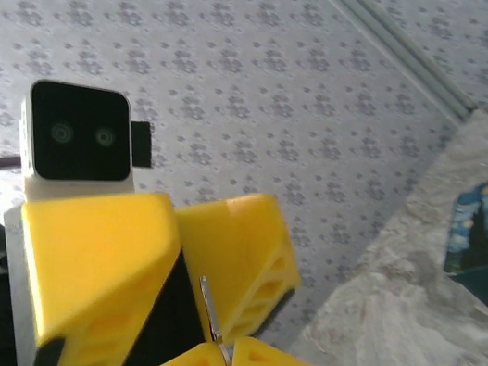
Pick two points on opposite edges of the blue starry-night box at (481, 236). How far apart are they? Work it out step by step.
Physical size ≈ 13.4 cm
Endpoints: (481, 183), (481, 300)
Size in the image = 300 - 183 = 117 px
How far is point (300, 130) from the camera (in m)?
0.700
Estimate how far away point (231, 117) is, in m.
0.680
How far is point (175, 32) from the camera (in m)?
0.649
